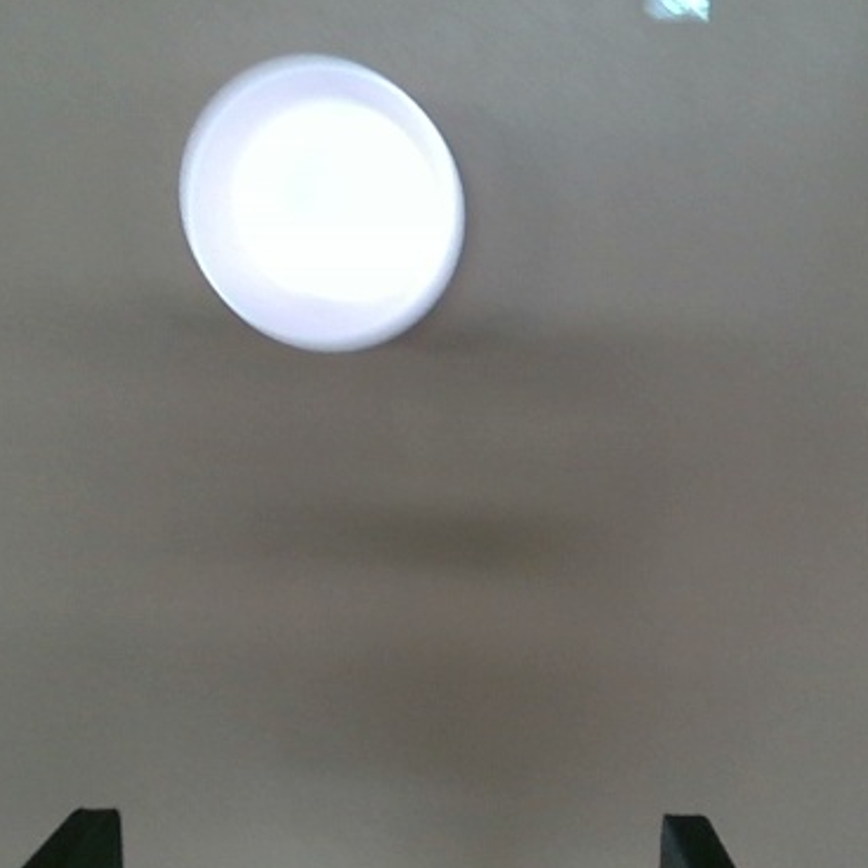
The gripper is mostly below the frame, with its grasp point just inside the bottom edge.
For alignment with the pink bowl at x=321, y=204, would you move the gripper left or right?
Left.

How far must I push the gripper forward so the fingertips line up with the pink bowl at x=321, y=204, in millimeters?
Approx. 286 millimeters.

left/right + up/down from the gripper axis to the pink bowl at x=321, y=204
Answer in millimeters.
53 millimeters left; 172 millimeters up.

